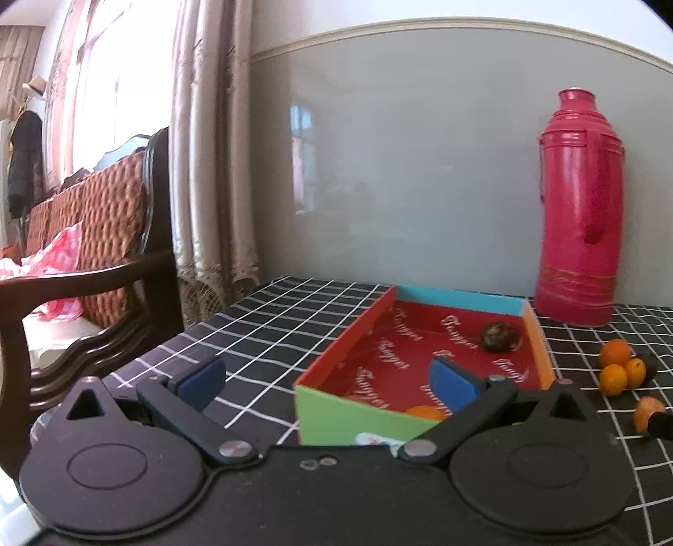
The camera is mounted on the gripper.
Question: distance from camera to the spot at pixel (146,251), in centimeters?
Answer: 65.2 cm

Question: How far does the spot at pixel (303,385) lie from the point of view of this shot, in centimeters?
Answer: 19.3 cm

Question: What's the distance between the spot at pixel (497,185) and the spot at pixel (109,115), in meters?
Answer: 1.520 m

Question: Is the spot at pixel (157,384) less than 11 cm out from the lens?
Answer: yes

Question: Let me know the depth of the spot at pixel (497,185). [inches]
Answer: 19.3 in

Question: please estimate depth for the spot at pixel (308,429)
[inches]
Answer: 7.4 in

